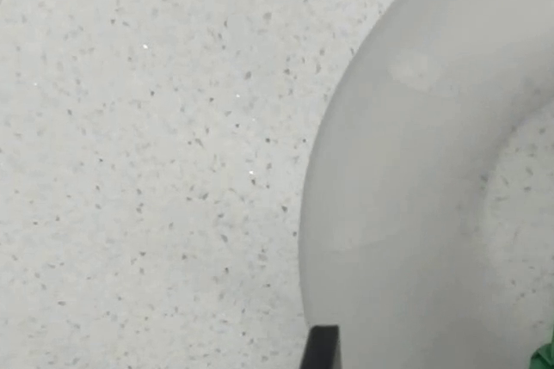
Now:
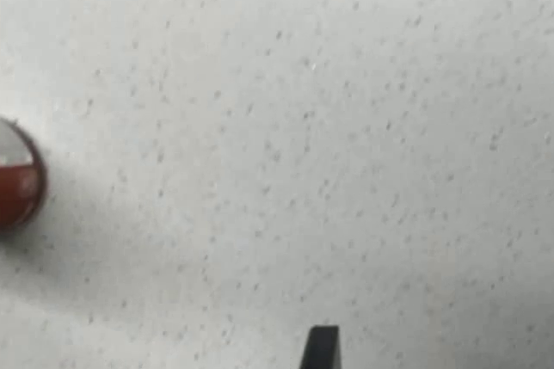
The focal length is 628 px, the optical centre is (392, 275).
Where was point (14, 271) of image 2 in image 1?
out of view
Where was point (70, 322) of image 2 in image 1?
out of view
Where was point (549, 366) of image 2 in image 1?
out of view
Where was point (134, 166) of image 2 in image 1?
out of view
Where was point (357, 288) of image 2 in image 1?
out of view
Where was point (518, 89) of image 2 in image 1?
out of view
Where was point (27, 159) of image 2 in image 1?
out of view
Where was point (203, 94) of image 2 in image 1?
out of view
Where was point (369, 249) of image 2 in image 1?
out of view
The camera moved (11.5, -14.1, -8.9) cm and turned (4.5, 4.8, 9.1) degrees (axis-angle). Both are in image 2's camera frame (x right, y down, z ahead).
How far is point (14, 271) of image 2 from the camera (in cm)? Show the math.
In image 1: out of view, so can't triangulate
Depth ≈ 32.3 cm
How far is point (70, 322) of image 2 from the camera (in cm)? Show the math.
In image 1: out of view, so can't triangulate
Depth ≈ 32.6 cm
